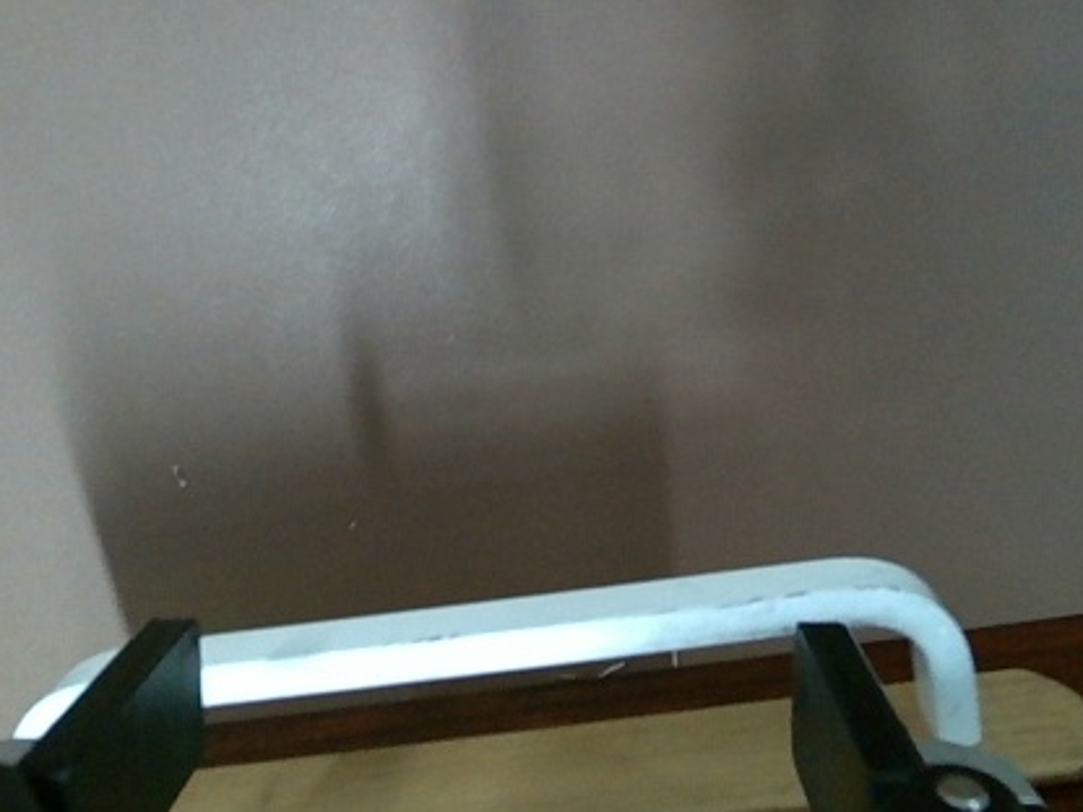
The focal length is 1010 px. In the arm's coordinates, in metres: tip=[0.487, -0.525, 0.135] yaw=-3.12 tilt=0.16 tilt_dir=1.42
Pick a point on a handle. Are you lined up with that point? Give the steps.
Handle: pixel (503, 633)
Where the gripper would land: (500, 641)
Gap right in the image: about 0.001 m
Gap up in the image: about 0.001 m
Image right, in the arm's axes = (cos(yaw), sin(yaw)) = (cos(-3.12), sin(-3.12)) = (-1.000, -0.022)
Image up, in the arm's axes = (-sin(yaw), cos(yaw)) = (0.022, -1.000)
Move = gap right * image right + gap up * image up = 0.001 * (-1.000, -0.022) + 0.001 * (0.022, -1.000) = (-0.001, -0.001) m
Goal = tip + move = (0.487, -0.525) + (-0.001, -0.001) = (0.486, -0.526) m
Length of the move = sqrt((-0.001)^2 + (-0.001)^2) = 0.001 m
Lined up (within 0.02 m)? 0.001 < 0.02, so yes
